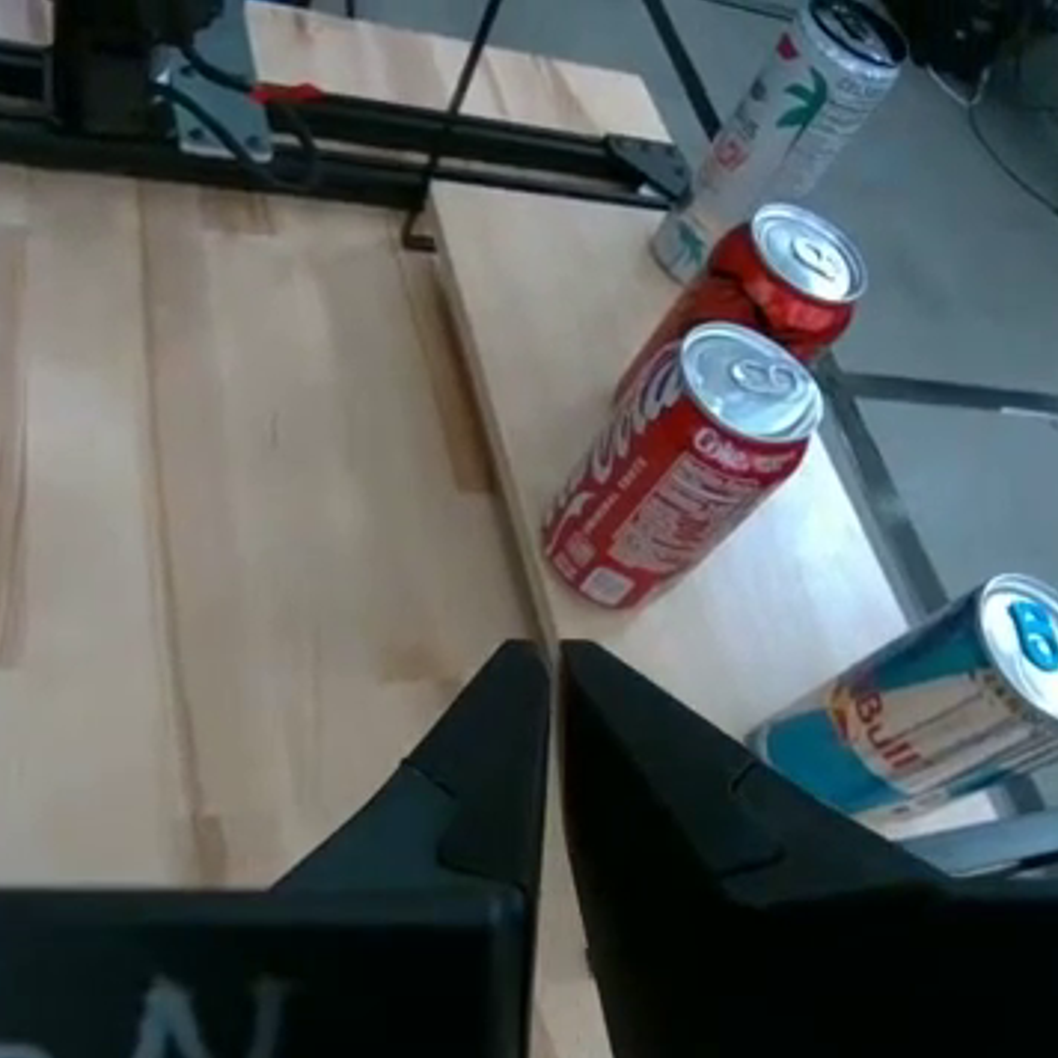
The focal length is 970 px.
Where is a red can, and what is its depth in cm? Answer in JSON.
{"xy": [696, 453], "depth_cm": 33.2}
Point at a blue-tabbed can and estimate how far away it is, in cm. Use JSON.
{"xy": [988, 690], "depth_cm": 29.6}
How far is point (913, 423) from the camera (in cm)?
209.1
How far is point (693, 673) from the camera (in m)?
0.42
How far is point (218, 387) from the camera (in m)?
0.47
